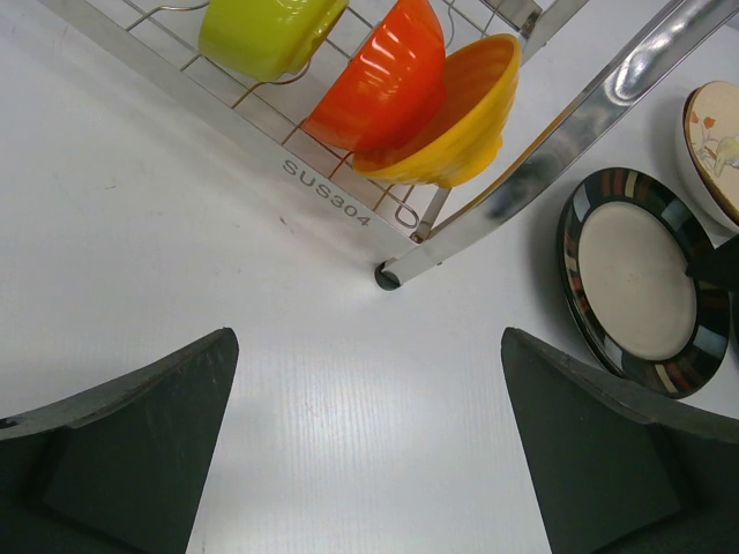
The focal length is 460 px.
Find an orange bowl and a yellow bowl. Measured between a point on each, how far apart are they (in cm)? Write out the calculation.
Orange bowl: at (388, 92), depth ≈ 25.0 cm
Yellow bowl: at (457, 144), depth ≈ 24.4 cm
Difference across the image ≈ 4.8 cm
Depth difference = 25.0 - 24.4 = 0.6 cm
Straight-line distance = √(difference across the image² + depth difference²) = √(4.8² + 0.6²) = 4.8 cm
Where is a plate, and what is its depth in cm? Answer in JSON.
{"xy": [652, 323], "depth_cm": 42.8}
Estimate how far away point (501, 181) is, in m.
0.22
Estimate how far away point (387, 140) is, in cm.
27.2
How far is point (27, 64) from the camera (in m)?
0.30
